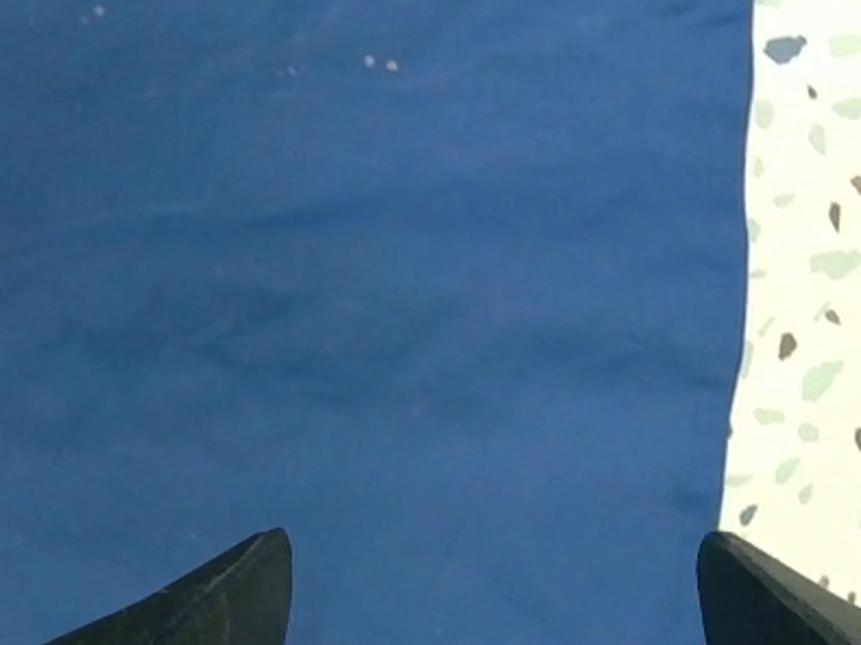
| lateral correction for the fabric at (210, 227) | left |
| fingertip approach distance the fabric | 18.2 cm |
